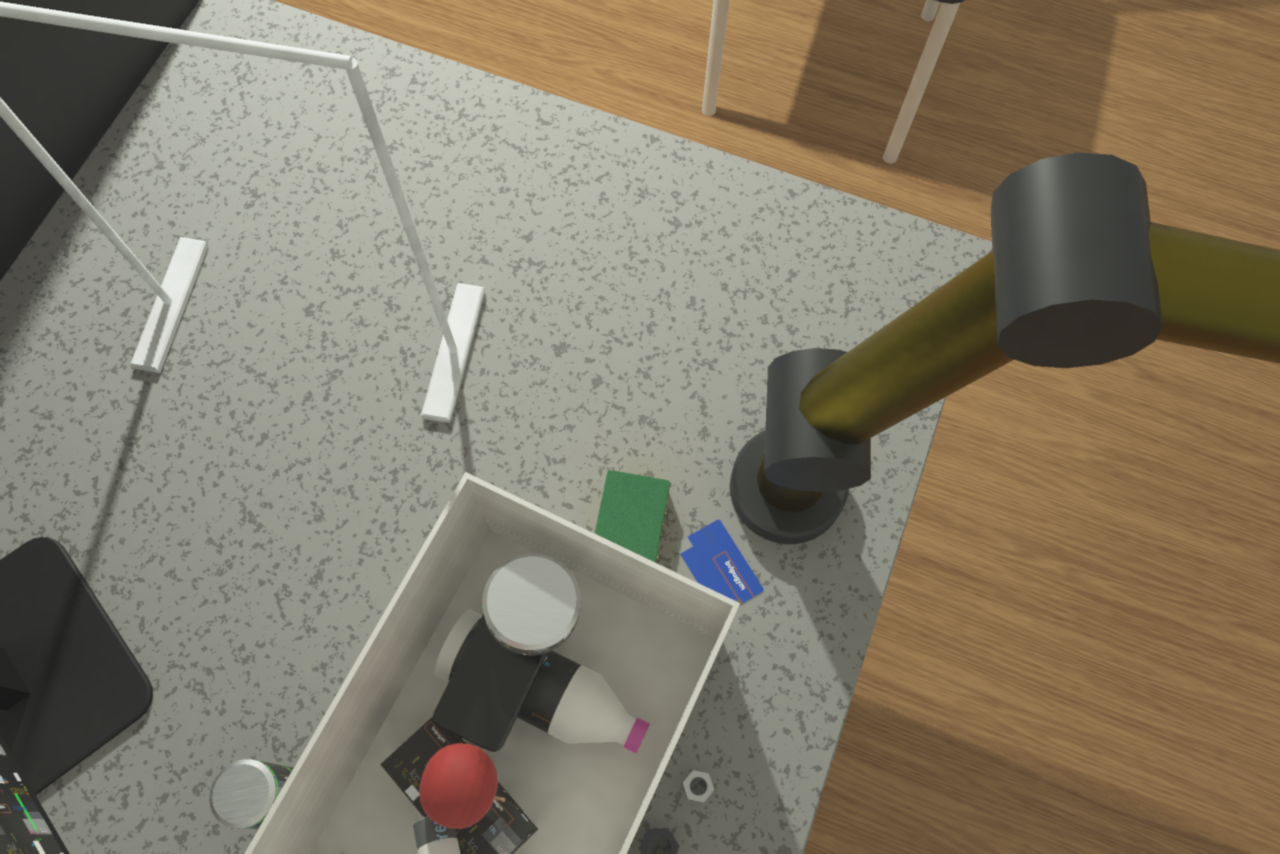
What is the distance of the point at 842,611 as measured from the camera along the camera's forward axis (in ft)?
3.378

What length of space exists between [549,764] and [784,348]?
49.6 centimetres

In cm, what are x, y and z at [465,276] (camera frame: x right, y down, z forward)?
(-19.5, -16.8, 116.1)

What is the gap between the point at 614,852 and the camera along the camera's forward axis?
944 millimetres

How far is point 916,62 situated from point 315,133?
1.420 m

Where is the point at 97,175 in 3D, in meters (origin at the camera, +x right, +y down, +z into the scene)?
(-0.628, -0.291, 1.202)

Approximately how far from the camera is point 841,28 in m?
2.212

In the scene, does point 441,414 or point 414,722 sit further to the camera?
point 441,414

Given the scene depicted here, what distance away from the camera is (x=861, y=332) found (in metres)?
1.142

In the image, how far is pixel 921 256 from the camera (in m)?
1.177

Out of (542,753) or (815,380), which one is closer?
(815,380)

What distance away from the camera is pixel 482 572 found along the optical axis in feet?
3.399

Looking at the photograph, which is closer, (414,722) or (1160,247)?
(1160,247)

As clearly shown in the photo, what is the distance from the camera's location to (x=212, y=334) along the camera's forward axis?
3.709 ft

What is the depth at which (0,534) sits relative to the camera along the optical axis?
1047 millimetres

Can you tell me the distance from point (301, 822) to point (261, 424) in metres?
0.417

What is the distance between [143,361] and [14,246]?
216 mm
